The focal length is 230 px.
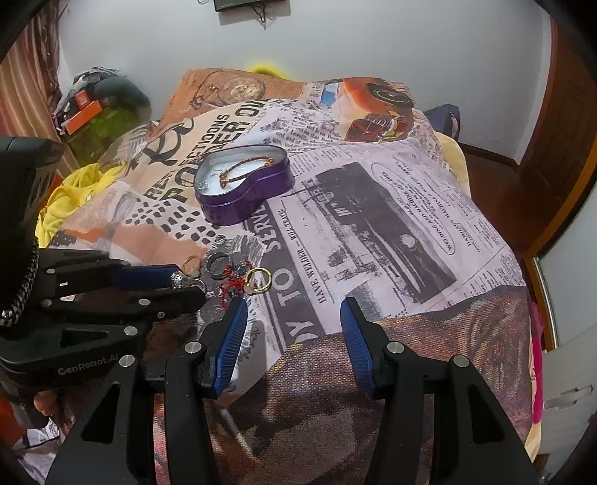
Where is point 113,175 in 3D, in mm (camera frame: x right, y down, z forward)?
(-472, -188, 456)

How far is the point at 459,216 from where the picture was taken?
18.5 cm

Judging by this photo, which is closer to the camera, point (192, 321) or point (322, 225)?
point (192, 321)

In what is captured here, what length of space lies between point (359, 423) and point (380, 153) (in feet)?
0.923

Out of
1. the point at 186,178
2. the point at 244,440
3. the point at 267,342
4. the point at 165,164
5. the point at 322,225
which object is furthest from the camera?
the point at 165,164

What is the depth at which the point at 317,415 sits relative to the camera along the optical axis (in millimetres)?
96

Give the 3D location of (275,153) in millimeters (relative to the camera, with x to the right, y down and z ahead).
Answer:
(-16, -98, 229)

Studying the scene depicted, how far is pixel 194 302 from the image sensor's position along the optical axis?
14.3cm

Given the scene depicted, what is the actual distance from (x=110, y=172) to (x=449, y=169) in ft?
2.675

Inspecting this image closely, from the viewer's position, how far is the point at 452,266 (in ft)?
0.494

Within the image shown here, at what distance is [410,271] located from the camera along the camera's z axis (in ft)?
0.483

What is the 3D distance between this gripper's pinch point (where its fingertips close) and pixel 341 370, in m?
0.045

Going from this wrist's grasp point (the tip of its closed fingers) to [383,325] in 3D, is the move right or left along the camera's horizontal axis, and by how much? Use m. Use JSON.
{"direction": "right", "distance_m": 0.055}

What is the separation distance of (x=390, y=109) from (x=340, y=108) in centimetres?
13.5

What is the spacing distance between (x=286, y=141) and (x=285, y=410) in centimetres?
30.6

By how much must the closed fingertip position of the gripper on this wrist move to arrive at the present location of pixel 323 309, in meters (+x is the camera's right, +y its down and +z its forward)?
(0.019, 0.003, 0.010)

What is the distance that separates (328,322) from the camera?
0.433 feet

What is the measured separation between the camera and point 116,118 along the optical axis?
1062mm

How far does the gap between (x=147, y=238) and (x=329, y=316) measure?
17.4 centimetres

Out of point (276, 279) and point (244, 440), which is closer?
point (244, 440)

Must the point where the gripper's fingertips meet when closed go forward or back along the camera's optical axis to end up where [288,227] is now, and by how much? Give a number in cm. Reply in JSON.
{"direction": "forward", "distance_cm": 6.0}

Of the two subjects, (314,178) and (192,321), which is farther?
(314,178)

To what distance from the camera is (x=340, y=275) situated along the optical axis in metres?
0.152

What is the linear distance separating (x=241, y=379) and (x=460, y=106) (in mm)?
1793

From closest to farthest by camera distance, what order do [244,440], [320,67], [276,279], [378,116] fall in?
1. [244,440]
2. [276,279]
3. [378,116]
4. [320,67]

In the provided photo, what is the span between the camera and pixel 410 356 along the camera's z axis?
0.068 meters

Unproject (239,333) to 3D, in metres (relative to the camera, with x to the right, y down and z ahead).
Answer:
(-0.024, 0.041, 0.101)
